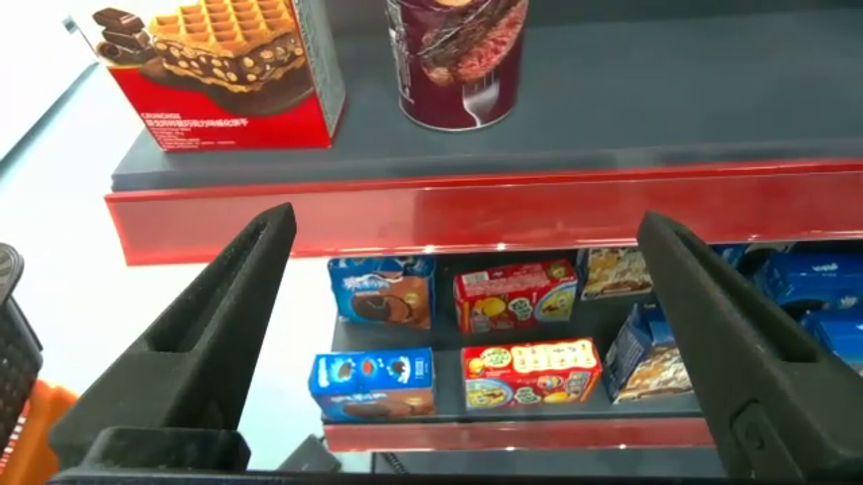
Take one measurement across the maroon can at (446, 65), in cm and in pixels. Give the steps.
Physical size ≈ 6.3 cm
Edge pixels: (395, 65), (519, 65)
Size in the image = 519 - 395 = 124 px
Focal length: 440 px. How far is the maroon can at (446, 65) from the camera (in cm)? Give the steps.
Distance = focal length · physical size / size in the image = 440 · 6.3 / 124 = 22.4 cm
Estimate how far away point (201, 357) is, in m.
0.078
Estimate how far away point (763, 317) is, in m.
0.087
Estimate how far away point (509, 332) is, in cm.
61.8
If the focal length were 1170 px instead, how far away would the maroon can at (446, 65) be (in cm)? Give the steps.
Distance = focal length · physical size / size in the image = 1170 · 6.3 / 124 = 59.4 cm
